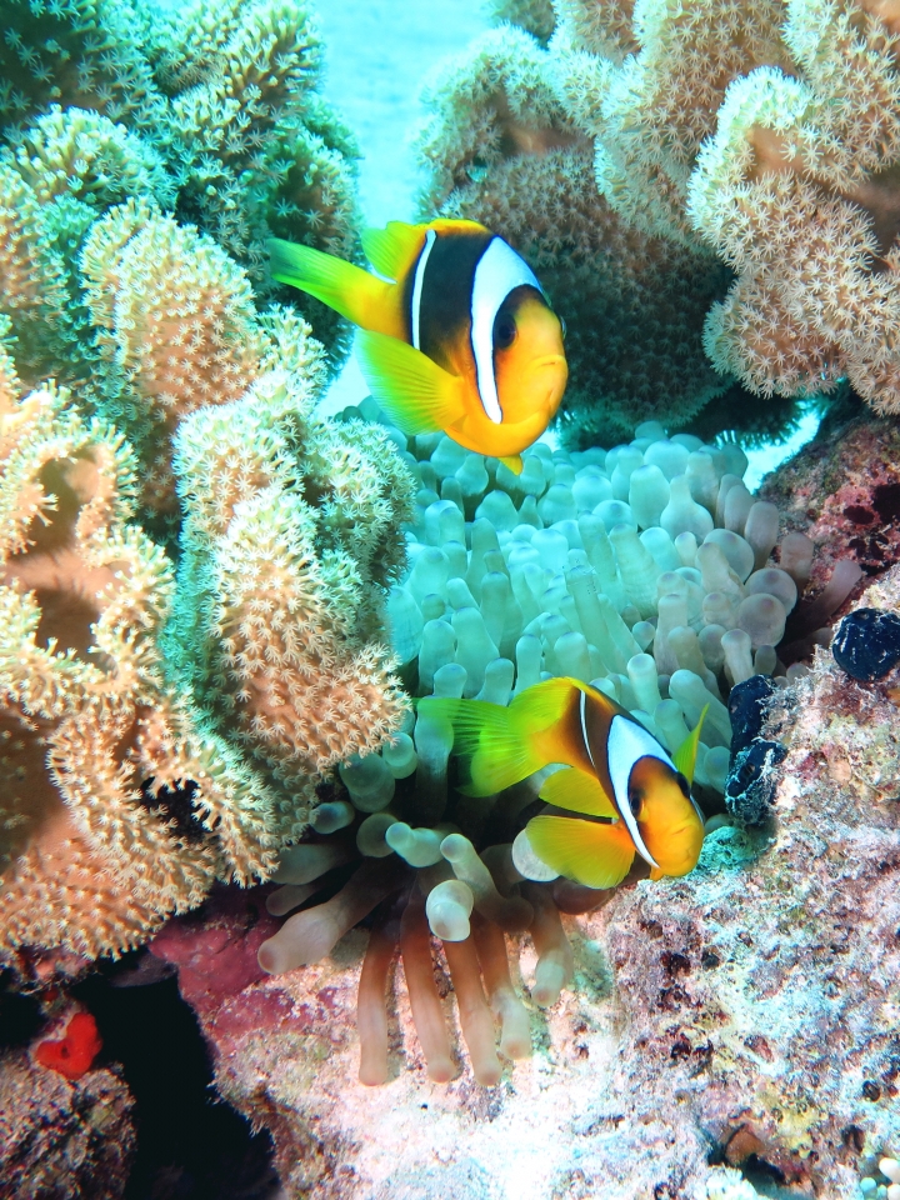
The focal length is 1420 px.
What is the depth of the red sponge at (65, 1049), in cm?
49.0
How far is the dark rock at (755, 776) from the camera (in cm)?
45.4
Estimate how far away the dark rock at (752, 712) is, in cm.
47.4
